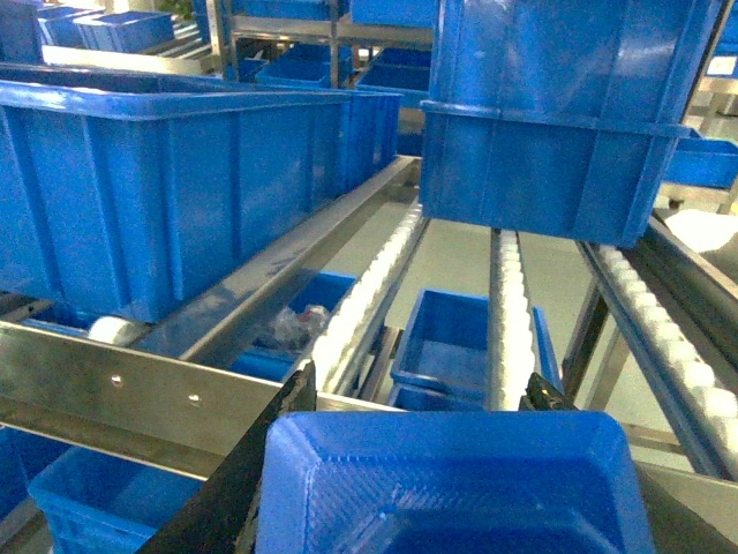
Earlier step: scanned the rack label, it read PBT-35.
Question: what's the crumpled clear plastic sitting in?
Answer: a bin below the rack

Question: For this image, determine the depth of the large open-top blue bin at 150,196.
Answer: Approximately 33.1 centimetres.

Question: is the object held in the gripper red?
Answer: no, it's blue

Question: does point 566,103 sit closer to the lens than the white roller tracks at 363,299 does
Answer: No.

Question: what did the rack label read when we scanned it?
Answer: The rack label read PBT-35.

Question: how far the white roller tracks at 363,299 from the large open-top blue bin at 150,196
Answer: Approximately 20.7 centimetres.

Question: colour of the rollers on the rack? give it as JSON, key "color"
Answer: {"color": "white"}

